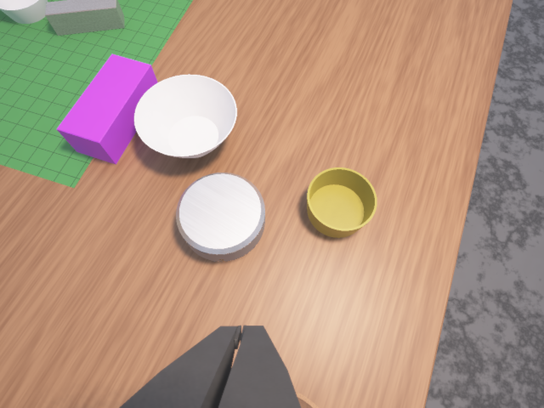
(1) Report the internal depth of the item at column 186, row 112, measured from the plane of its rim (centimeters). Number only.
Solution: 4.1
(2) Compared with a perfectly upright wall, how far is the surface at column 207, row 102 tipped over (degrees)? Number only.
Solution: 31
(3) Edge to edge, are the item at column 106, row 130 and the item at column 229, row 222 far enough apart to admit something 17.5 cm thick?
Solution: No
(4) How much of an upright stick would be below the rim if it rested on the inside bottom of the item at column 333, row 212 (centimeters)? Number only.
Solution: 2.8
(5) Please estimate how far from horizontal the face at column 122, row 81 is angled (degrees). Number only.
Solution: 0
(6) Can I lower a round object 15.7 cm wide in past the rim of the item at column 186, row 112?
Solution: No
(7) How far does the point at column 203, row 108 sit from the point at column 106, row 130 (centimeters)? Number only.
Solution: 10.8
